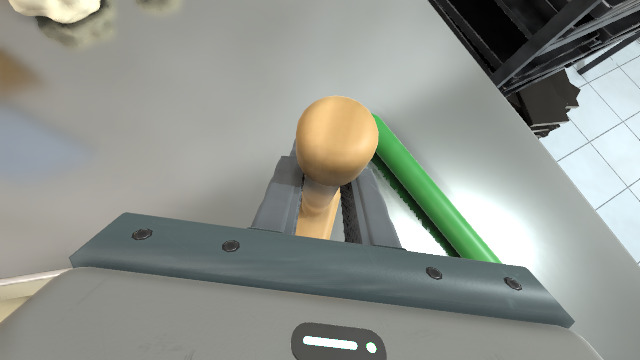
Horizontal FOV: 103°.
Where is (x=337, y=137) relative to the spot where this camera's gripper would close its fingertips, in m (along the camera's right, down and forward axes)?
(0.004, 0.003, -0.100)

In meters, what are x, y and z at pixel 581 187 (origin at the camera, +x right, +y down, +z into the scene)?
(1.402, 0.040, 1.373)

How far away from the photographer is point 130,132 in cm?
34.3

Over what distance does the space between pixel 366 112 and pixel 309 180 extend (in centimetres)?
6.1

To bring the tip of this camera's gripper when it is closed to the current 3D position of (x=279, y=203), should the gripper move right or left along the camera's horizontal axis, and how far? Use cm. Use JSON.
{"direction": "left", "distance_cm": 2.1}

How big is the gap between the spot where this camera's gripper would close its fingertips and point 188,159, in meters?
0.22

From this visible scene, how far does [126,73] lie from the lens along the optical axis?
14.51 inches

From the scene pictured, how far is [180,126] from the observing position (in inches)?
13.88

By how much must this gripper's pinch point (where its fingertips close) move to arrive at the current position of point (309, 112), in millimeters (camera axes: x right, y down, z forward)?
(-8, -8, -96)

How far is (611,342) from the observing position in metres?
0.32

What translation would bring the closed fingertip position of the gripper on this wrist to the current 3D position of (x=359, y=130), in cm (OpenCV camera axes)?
(1.3, 0.0, -9.8)

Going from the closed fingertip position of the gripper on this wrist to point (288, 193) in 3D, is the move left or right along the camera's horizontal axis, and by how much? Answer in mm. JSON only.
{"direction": "left", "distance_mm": 18}

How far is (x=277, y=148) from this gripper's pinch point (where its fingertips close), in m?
0.16

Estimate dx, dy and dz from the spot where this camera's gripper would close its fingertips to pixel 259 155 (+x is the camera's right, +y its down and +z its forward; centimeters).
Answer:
(-8.6, -1.2, 14.4)

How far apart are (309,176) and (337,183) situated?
0.57 inches

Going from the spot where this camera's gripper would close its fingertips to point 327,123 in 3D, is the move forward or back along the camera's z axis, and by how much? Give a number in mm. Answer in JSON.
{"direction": "back", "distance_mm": 99}

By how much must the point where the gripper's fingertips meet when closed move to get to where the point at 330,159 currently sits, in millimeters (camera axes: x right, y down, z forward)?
(1, 13, -101)

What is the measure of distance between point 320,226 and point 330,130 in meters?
0.17

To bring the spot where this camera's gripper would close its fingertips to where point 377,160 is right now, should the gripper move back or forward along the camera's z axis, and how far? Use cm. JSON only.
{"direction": "forward", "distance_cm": 15.9}

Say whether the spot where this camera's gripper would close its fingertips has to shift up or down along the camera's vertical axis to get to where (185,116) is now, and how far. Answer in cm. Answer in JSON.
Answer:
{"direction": "up", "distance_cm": 6.7}
